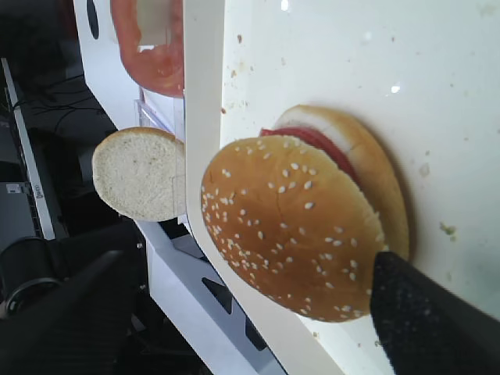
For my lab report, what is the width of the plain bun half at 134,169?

2.5 inches

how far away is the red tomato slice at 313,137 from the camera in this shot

The depth is 5.9 inches.

